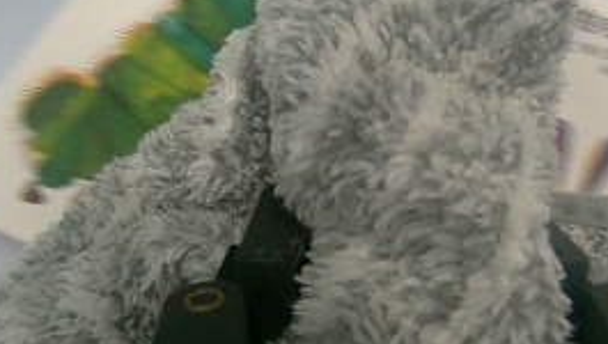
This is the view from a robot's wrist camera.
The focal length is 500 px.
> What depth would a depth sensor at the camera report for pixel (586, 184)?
Maybe 0.113 m.
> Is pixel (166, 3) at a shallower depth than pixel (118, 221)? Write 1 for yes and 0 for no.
0
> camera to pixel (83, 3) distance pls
Around 0.160 m.
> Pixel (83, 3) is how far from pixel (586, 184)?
Roughly 0.153 m.
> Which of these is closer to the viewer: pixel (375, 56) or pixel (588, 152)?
It's pixel (375, 56).
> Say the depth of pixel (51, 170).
0.135 m, roughly.
